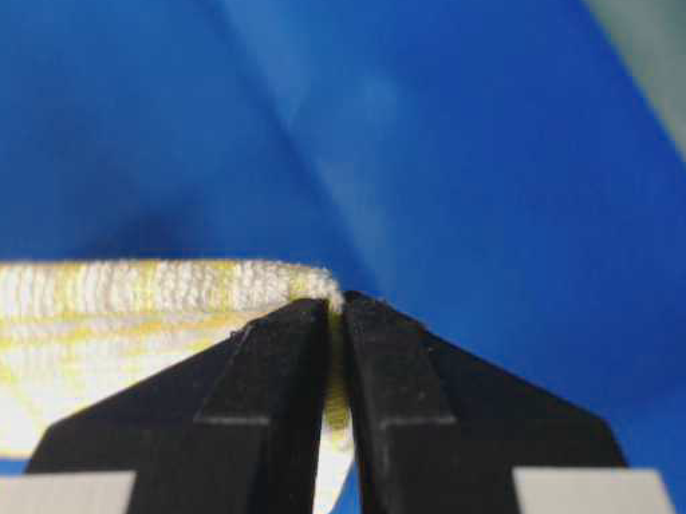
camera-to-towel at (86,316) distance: 17.5cm
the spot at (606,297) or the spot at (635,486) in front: The spot at (635,486)
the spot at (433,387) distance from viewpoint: 9.7cm
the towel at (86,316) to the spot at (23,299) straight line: 1.3cm
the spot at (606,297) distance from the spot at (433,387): 21.5cm
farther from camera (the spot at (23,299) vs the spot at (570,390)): The spot at (570,390)
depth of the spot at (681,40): 30.5cm
